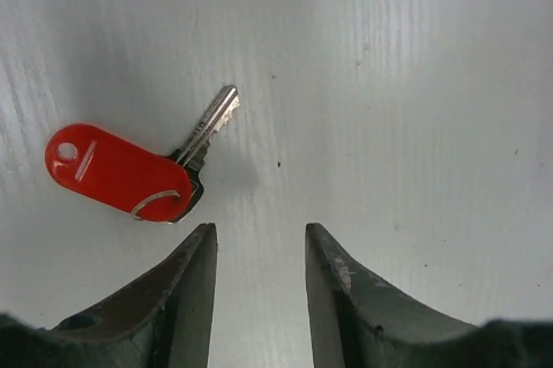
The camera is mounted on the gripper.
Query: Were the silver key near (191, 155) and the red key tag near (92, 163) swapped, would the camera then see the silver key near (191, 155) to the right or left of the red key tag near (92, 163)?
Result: left
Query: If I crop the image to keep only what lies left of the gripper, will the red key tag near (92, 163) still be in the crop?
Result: yes
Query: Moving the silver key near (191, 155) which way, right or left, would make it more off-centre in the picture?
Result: left
